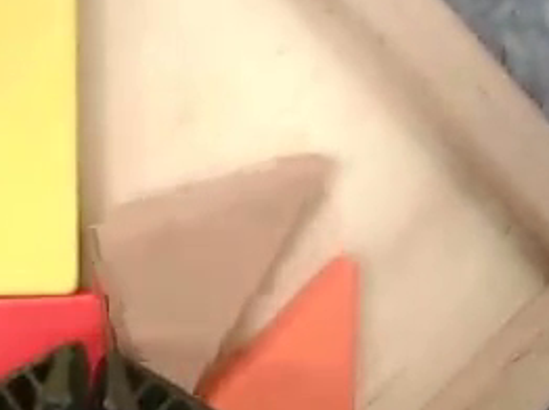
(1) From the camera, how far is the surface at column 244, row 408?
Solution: 13.6 cm
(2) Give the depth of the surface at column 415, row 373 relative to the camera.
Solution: 14.8 cm
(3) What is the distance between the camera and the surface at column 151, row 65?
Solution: 13.5 cm
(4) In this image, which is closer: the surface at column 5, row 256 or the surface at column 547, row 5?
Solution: the surface at column 5, row 256
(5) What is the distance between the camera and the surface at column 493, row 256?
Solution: 14.8 cm
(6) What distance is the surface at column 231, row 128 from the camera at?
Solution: 13.9 cm
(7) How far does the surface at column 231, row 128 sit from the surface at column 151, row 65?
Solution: 1.5 cm
